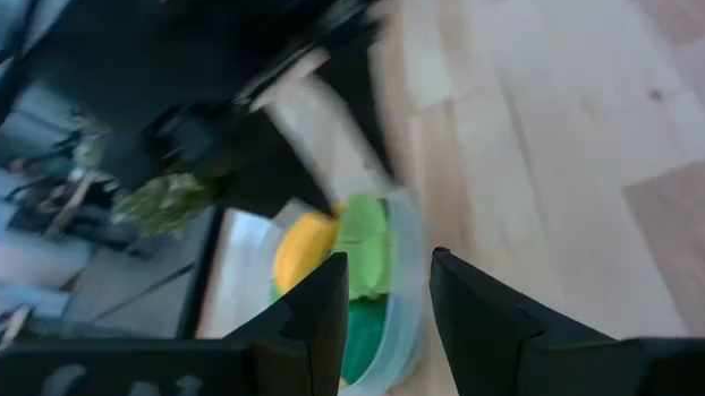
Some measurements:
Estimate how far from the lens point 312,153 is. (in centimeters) It's roughly 46.6 cm from the lens.
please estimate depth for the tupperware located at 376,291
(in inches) I'd say 8.9 in.
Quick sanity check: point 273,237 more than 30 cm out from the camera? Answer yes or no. Yes.
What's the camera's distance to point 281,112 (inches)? Point 281,112 sits about 23.5 in away.
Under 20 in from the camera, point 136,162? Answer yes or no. Yes.
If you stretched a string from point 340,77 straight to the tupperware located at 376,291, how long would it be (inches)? Straight line: 5.4 in.
